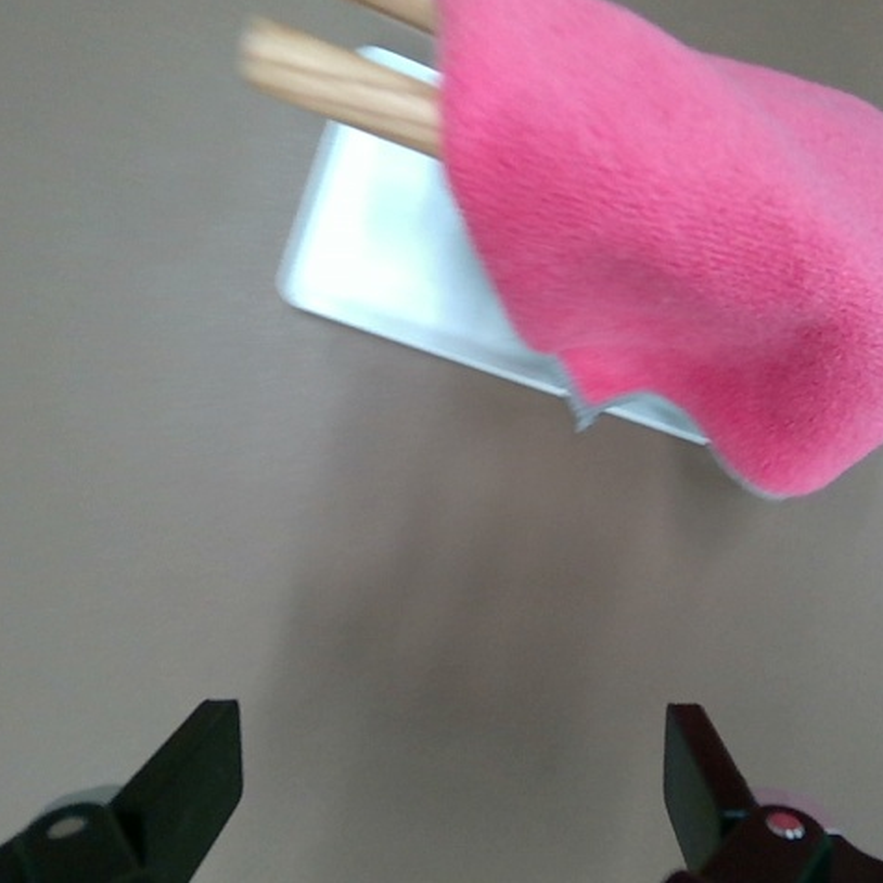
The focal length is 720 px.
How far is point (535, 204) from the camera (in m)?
0.15
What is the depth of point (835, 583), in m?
0.33
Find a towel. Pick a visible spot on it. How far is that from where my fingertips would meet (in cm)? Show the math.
Where the fingertips would meet: at (457, 717), depth ≈ 16.4 cm
Towel: at (705, 229), depth ≈ 14.0 cm
Ahead = object depth − fingertip depth = 14.0 − 16.4 = -2.4 cm
Right of the fingertips ≈ 5.0 cm
Down from the fingertips ≈ -10.5 cm
Total distance = √(ahead² + right² + down²) = √((-2.4)² + 5.0² + (-10.5)²) = 11.9 cm
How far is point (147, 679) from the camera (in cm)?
28.0
